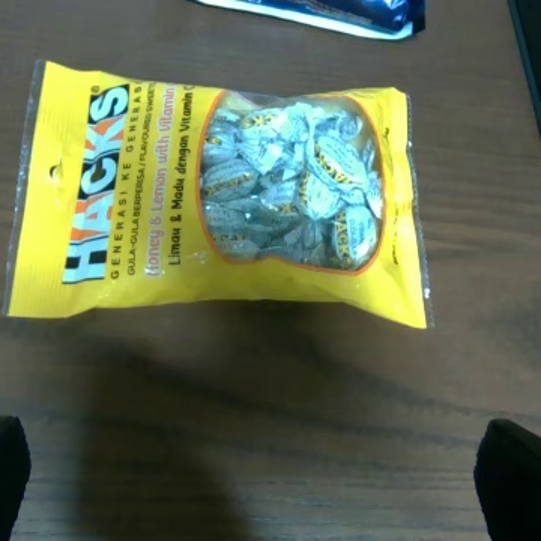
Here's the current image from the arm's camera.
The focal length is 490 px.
**Question:** Does the blue Oreo pack have to move left or right to be centred horizontally in the picture?
**Answer:** Left.

**Question:** Which way — left or right — should the gripper slide to line up with the bag at [206, 194]?
**Answer:** Left.

**Question:** vertically in the picture, does the blue Oreo pack go down or up to reach the bag at [206, 194]?
**Answer:** Down.

**Question:** If the camera-carrying gripper advances 5 centimetres, do the fingertips travel past the point even with the bag at [206, 194]? Yes or no?
**Answer:** No.

